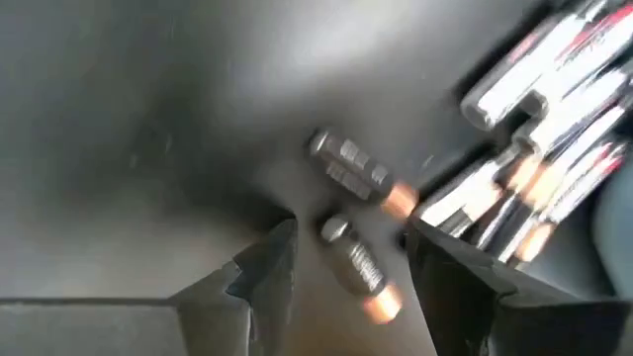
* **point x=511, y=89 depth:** 10.4 centimetres
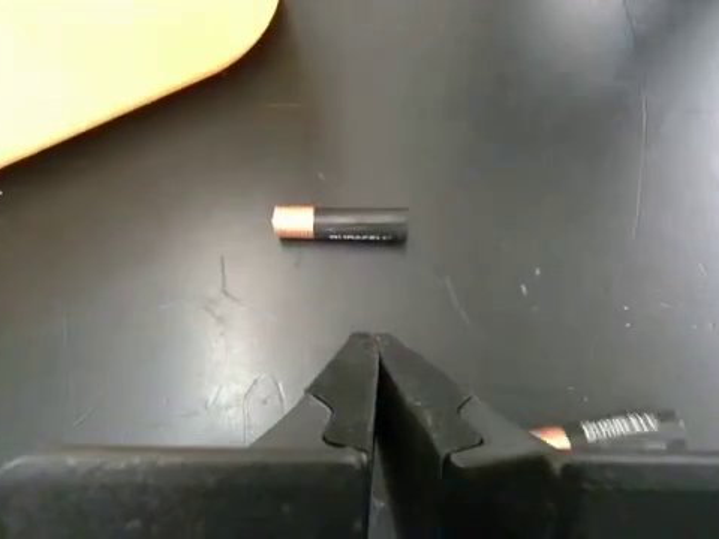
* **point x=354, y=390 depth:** 7.6 centimetres
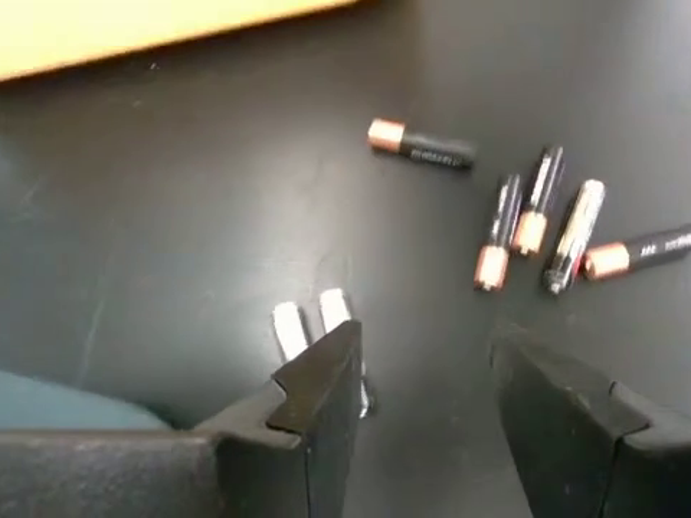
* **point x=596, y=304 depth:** 16.5 centimetres
